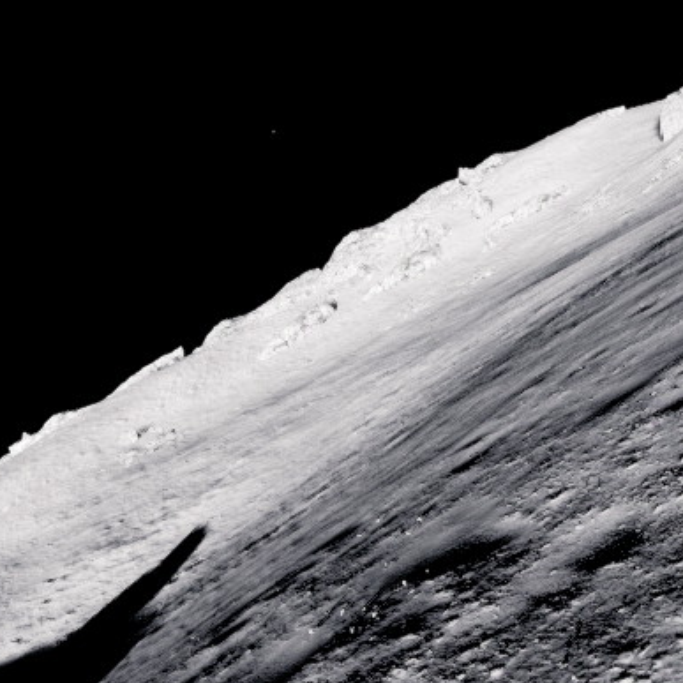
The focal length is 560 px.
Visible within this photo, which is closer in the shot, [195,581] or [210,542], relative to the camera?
[195,581]

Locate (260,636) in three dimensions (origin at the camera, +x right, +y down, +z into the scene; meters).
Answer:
(-0.81, 2.97, 5.49)

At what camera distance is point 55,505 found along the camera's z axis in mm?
60254

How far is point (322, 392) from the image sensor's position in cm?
4761

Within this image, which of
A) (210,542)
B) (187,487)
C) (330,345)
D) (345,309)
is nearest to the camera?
(210,542)

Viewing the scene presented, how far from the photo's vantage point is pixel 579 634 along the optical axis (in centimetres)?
233

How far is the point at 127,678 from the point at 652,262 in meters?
16.1

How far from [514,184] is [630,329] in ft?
244

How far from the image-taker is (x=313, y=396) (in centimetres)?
4847

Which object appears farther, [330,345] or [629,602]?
[330,345]

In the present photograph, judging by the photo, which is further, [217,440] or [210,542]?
[217,440]

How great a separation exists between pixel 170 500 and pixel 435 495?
3886cm

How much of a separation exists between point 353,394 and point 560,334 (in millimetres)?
26750

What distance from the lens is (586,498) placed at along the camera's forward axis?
3634mm

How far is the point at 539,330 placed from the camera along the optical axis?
17011mm

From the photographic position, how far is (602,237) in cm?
4243

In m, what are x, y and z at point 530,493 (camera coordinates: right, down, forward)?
(1.52, 1.23, 4.27)

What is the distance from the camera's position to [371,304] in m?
74.2

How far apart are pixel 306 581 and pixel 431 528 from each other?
2.15m

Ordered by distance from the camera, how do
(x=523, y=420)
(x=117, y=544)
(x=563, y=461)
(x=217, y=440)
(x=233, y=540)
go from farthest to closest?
(x=217, y=440) → (x=117, y=544) → (x=233, y=540) → (x=523, y=420) → (x=563, y=461)

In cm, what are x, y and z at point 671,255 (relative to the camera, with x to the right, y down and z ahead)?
(904, -236, 1479)

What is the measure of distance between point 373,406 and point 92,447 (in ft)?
165

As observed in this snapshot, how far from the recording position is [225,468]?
1647 inches
